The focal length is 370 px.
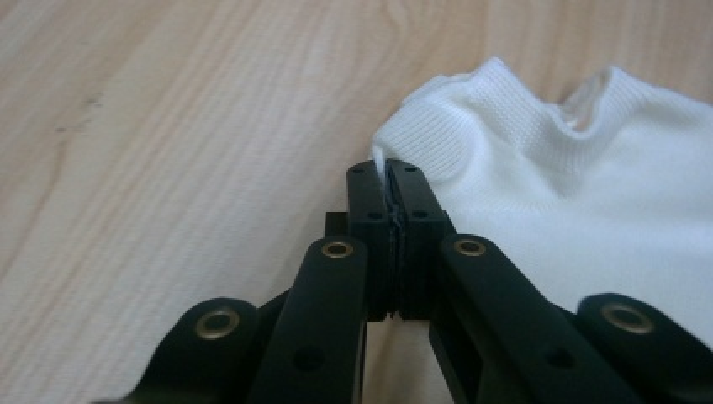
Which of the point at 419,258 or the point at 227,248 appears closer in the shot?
the point at 419,258

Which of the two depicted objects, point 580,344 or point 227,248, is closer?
point 580,344

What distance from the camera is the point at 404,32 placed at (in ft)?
0.451

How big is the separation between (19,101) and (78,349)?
9.1 cm

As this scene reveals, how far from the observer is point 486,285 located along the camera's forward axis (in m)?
0.066

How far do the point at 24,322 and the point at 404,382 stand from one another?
0.113m

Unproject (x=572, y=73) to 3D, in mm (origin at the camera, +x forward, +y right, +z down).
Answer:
(132, 78, -47)

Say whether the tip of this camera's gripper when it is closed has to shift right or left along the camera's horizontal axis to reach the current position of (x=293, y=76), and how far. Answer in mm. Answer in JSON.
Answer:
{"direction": "left", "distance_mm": 28}

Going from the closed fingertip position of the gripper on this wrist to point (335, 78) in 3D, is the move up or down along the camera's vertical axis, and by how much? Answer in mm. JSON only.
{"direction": "up", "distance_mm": 40}

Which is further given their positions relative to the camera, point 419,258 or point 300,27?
point 300,27

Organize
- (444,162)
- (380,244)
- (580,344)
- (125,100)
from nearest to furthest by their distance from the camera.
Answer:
(580,344), (380,244), (444,162), (125,100)

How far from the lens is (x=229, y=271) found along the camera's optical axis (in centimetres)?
11.1

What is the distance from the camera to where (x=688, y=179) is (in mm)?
100

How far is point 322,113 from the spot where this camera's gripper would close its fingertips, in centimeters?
3.7

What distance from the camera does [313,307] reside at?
6.2cm

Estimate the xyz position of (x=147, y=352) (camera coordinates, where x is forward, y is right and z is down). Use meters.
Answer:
(0.105, -0.061, 0.044)

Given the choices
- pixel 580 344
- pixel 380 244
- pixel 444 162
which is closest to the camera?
pixel 580 344

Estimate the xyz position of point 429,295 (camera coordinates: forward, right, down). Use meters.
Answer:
(0.083, 0.017, 0.021)

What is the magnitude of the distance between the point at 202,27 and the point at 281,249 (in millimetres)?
93

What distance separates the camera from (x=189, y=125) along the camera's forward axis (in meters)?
0.127

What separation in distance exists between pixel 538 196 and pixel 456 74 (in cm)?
5.2

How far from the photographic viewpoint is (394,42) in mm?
136

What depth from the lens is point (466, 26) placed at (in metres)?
0.138

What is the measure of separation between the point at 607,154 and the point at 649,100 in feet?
0.061

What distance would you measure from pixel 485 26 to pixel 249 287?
0.414 feet

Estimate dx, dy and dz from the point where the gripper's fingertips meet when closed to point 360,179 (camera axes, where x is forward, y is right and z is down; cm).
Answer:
(-1.1, -0.4, -0.1)

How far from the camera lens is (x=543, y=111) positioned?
0.103 m
